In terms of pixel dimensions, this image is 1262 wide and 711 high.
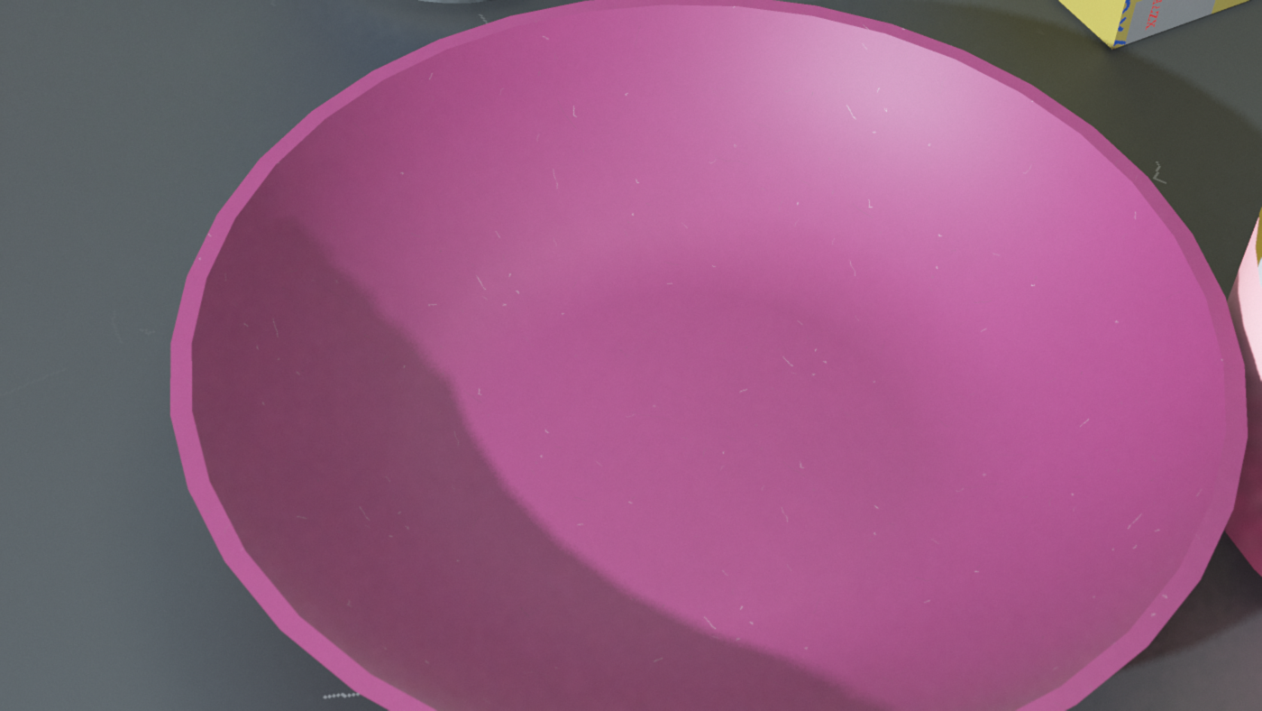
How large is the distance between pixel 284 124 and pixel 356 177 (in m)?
0.05

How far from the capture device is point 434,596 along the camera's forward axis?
0.876 ft

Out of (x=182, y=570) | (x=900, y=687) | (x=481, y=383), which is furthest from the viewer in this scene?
(x=481, y=383)

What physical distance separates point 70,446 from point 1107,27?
0.698ft

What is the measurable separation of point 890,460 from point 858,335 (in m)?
0.03

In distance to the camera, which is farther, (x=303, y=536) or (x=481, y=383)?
(x=481, y=383)

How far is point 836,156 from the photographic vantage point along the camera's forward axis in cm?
32.1

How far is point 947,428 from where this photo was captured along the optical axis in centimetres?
29.6

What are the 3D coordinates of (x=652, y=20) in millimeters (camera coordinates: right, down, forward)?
(4, -59, 322)

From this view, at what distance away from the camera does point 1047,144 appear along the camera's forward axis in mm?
304

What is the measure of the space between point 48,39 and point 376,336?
0.12 meters

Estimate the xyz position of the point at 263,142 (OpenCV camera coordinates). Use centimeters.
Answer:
(-6.9, -4.0, 34.5)

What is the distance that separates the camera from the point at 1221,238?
332 millimetres

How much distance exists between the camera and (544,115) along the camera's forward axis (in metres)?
0.32

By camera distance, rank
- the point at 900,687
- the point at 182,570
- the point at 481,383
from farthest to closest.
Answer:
the point at 481,383 → the point at 182,570 → the point at 900,687

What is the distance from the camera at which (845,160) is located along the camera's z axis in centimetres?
32.1

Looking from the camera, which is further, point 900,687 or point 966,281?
point 966,281

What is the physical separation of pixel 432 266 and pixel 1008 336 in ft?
0.32

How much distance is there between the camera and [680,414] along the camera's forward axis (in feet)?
0.97

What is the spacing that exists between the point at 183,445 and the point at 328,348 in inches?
1.64

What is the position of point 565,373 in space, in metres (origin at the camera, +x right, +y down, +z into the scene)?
(-0.011, 0.003, 0.302)

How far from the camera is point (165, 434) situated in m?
0.30
